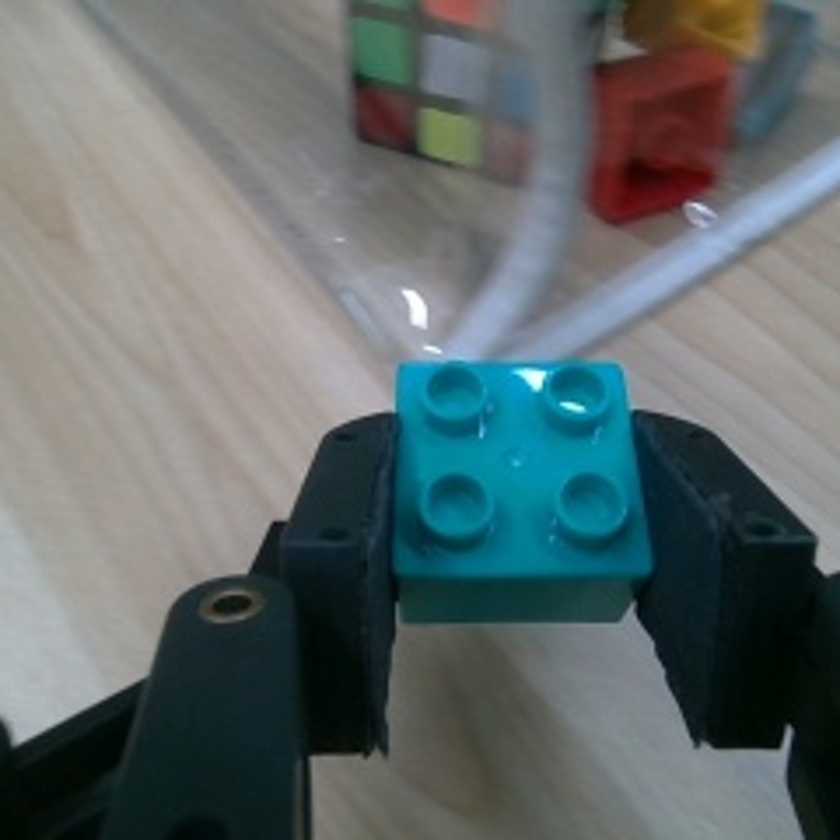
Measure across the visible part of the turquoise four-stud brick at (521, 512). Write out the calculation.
True size: about 3.5 cm
Opposite edges: (521, 365), (521, 621)
Apparent size = 621 - 365 = 256 px
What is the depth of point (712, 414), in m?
0.163
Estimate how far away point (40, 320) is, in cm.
16.7
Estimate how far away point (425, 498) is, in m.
0.088
